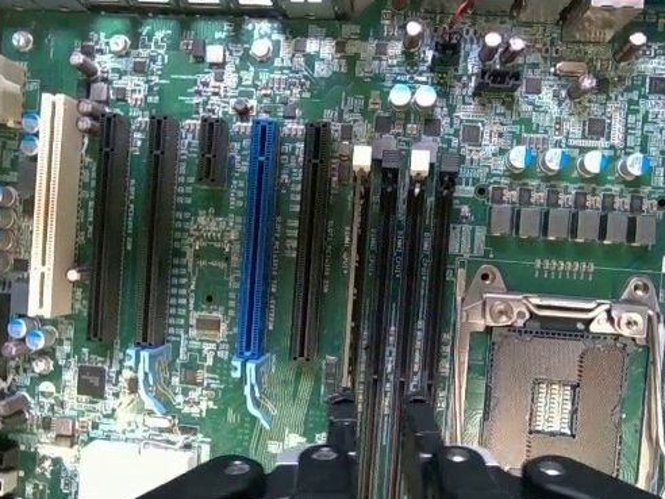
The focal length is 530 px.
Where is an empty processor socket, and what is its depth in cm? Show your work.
Location: (560, 391)
Opposite edges: (488, 398), (619, 409)
Size in pixels = sqrt((619 - 488)**2 + (409 - 398)**2) = 131 px
Real size ~ 4.8 cm
Depth = focal length * real size / size in pixels = 530 * 4.8 / 131 = 19.4 cm
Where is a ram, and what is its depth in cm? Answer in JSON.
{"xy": [356, 283], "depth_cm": 20.5}
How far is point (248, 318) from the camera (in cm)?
20.3
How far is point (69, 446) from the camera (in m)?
0.217
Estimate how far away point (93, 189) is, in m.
0.217
